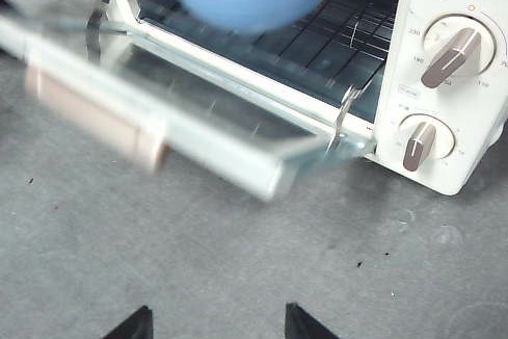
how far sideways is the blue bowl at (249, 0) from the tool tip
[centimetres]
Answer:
Right 1.9 cm.
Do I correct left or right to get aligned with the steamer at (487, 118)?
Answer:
Right.
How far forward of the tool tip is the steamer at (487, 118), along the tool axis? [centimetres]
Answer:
Around 16.3 cm.
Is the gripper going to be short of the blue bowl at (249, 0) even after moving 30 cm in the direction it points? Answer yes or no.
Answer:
No.
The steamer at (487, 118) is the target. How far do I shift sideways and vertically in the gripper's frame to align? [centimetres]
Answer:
Right 15.3 cm; up 2.3 cm.
